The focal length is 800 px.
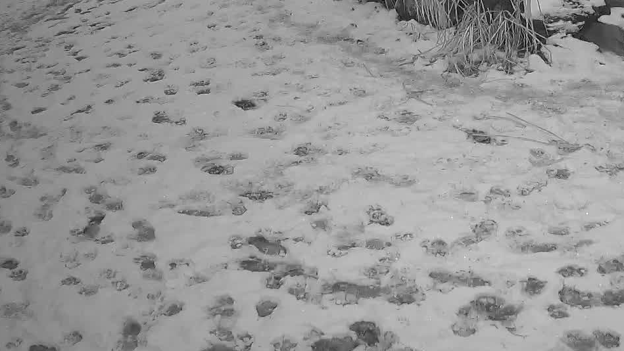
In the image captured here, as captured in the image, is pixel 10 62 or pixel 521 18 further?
pixel 10 62

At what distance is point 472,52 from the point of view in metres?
4.36

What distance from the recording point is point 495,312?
273cm

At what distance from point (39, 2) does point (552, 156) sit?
15.3 ft

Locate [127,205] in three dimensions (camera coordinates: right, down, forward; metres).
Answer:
(-0.77, 0.12, 3.56)

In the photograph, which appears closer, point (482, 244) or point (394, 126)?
point (482, 244)

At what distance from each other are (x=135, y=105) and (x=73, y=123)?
315mm

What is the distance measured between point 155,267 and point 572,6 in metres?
2.73

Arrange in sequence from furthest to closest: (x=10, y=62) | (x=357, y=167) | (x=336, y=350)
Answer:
(x=10, y=62)
(x=357, y=167)
(x=336, y=350)

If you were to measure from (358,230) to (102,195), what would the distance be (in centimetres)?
118

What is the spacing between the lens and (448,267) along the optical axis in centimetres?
295

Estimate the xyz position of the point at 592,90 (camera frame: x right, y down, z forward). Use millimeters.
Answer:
(1433, -433, 3925)

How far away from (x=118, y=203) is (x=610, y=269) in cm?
205

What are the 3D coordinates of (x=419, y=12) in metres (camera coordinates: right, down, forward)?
(0.66, -0.99, 4.79)

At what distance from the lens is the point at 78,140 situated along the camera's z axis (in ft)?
13.6

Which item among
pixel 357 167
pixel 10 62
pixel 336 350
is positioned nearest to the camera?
pixel 336 350

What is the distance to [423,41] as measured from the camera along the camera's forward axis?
15.3 feet

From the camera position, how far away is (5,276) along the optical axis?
329 cm

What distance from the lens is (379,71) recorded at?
174 inches

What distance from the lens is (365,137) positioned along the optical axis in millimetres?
3810

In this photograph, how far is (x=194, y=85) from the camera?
4567mm

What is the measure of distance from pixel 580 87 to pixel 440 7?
1.05 m
